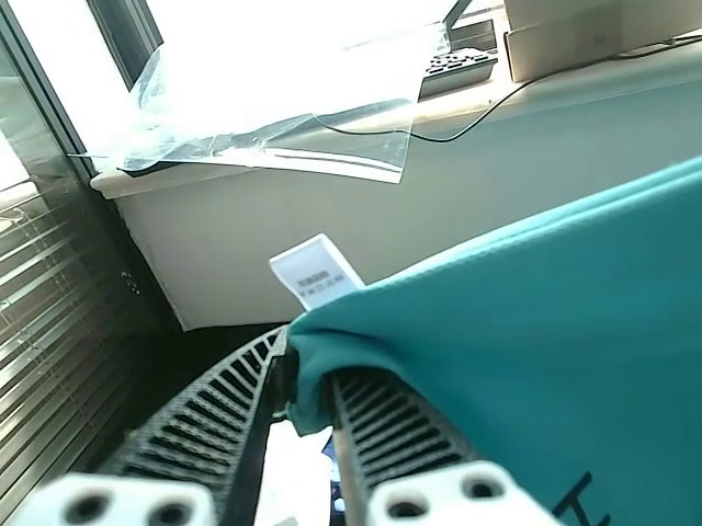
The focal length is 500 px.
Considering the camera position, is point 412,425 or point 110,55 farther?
point 110,55

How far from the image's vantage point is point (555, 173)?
0.561 metres

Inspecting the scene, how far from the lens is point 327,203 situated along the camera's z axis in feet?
2.120

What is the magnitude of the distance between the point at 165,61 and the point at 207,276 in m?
0.319

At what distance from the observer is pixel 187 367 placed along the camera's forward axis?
0.727 metres

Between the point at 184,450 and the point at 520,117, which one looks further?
the point at 520,117

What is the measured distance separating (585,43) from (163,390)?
2.179 ft

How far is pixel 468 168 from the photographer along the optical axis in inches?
22.88

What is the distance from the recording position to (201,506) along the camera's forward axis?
71 mm

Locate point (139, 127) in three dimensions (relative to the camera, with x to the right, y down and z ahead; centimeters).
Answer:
(-27.6, -17.9, 69.6)

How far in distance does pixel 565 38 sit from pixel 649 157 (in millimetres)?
153

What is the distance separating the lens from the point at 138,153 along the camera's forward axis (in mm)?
656

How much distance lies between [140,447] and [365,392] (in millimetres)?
43

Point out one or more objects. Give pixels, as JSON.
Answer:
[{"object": "white label", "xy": [316, 273]}, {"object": "turquoise shirt", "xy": [527, 330]}]

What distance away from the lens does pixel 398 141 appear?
558mm

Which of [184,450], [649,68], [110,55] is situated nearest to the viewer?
[184,450]

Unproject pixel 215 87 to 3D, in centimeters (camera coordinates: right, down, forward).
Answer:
(-17.0, -23.3, 68.8)

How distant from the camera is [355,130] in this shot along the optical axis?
56.2 cm
